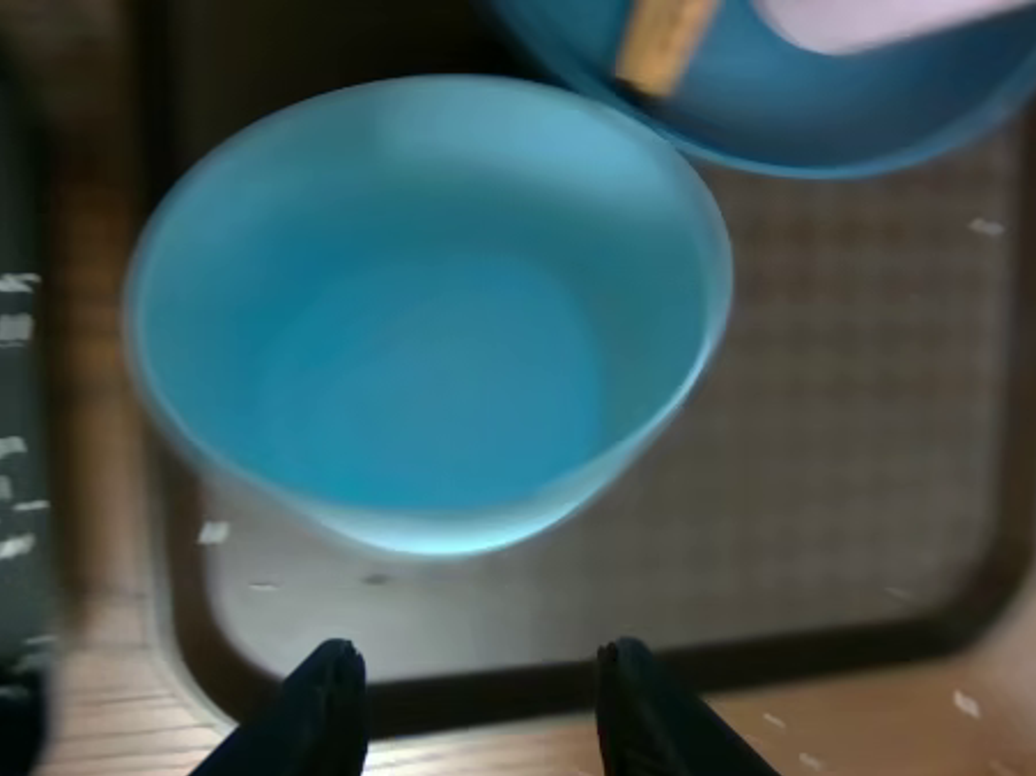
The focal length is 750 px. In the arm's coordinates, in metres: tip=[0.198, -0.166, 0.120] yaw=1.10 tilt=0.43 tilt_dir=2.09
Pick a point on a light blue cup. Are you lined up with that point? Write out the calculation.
Light blue cup: pixel (430, 288)
Where the gripper would land: (364, 484)
Offset right in the image ≈ 0.014 m
Offset up in the image ≈ 0.056 m
Image right, in the arm's axes = (cos(yaw), sin(yaw)) = (cos(1.10), sin(1.10)) = (0.454, 0.891)
Image up, in the arm's axes = (-sin(yaw), cos(yaw)) = (-0.891, 0.454)
Move = offset right × image right + offset up × image up = 0.014 × (0.454, 0.891) + 0.056 × (-0.891, 0.454) = (-0.044, 0.038) m
Goal = tip + move = (0.198, -0.166) + (-0.044, 0.038) = (0.154, -0.128) m
Distance to move = √((-0.044)² + 0.038²) = 0.058 m
Lined up (within 0.02 m)? 0.058 ≥ 0.02, so no
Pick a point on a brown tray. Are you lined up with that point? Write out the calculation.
Brown tray: pixel (807, 542)
Where the gripper would land: (364, 484)
Offset right in the image ≈ 0.151 m
Offset up in the image ≈ -0.025 m
Image right, in the arm's axes = (cos(yaw), sin(yaw)) = (cos(1.10), sin(1.10)) = (0.454, 0.891)
Image up, in the arm's axes = (-sin(yaw), cos(yaw)) = (-0.891, 0.454)
Move = offset right × image right + offset up × image up = 0.151 × (0.454, 0.891) + (-0.025) × (-0.891, 0.454) = (0.091, 0.123) m
Goal = tip + move = (0.198, -0.166) + (0.091, 0.123) = (0.289, -0.043) m
Distance to move = √(0.091² + 0.123²) = 0.153 m
Lined up (within 0.02 m)? 0.153 ≥ 0.02, so no
